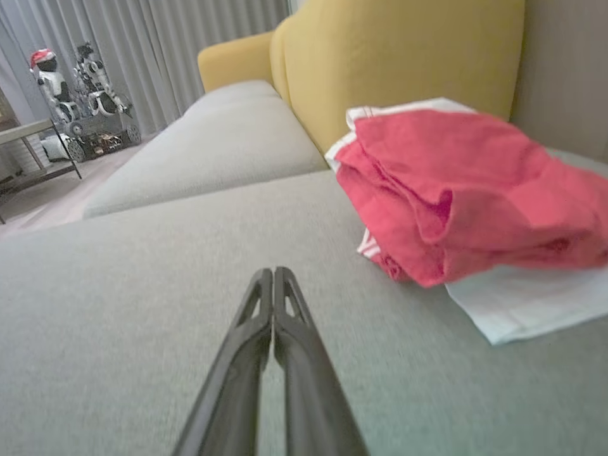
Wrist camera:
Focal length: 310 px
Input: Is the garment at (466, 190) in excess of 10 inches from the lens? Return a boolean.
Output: False
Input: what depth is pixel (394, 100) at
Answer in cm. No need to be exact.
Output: Maybe 56 centimeters.
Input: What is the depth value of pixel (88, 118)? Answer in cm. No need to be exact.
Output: It's about 292 centimeters away.
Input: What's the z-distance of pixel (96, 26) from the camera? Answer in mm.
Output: It's roughly 3030 millimeters from the lens.
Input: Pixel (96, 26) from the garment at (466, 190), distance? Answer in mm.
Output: 4116 millimeters
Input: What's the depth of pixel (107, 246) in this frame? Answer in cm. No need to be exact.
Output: 34 centimeters from the camera.
